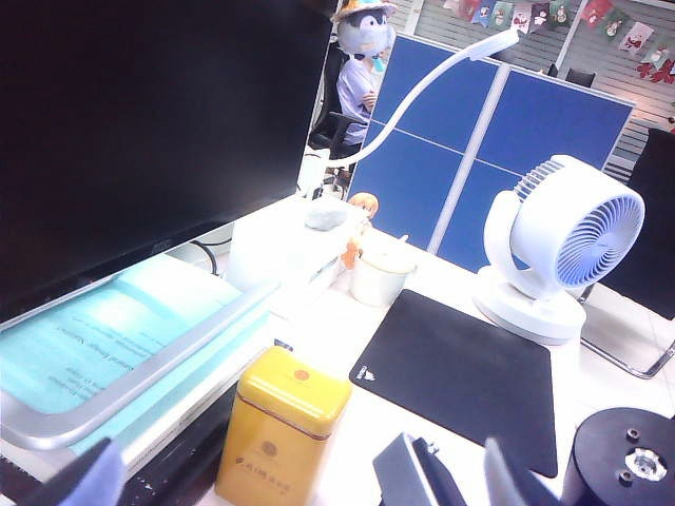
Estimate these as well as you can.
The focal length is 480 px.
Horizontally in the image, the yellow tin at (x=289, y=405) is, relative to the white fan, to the left.
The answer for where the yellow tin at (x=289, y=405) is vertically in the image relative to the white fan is down.
